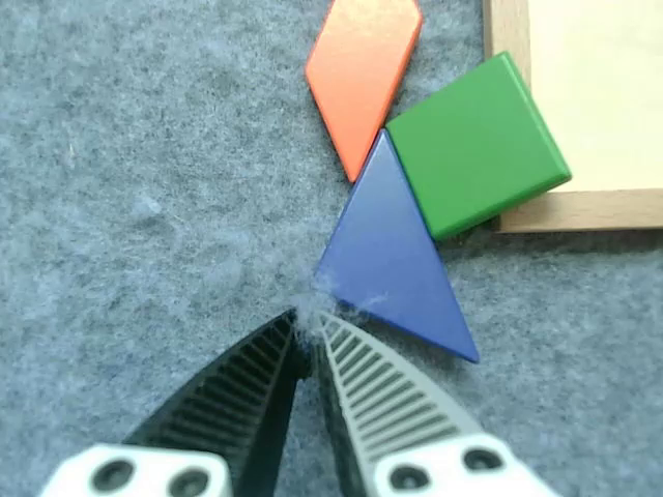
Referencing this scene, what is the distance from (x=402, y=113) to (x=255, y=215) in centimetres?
5.0

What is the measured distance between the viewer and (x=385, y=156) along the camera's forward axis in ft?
0.407

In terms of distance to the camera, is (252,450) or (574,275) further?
(574,275)

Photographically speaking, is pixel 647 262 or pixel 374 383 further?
pixel 647 262

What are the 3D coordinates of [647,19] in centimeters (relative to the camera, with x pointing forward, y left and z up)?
(12.6, -8.6, 6.3)

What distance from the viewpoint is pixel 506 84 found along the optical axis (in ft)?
0.370

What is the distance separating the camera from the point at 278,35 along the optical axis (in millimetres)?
137

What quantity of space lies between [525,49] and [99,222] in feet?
0.422

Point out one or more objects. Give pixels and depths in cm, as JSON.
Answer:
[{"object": "green square", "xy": [478, 144], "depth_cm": 11.5}, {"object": "orange parallelogram", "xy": [362, 72], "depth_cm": 12.6}, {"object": "blue-violet triangle", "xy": [392, 258], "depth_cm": 12.0}]

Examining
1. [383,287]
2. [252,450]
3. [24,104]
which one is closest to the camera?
[252,450]

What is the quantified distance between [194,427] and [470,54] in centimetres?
11.8

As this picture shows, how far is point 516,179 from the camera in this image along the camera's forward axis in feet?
0.364

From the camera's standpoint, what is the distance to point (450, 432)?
0.081m

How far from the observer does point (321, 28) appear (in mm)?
136

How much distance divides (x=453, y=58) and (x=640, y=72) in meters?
0.050

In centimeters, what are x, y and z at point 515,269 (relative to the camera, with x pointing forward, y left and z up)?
(12.9, -5.1, -0.6)

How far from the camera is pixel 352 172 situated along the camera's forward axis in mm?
125

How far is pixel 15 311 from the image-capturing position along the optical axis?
0.139 m
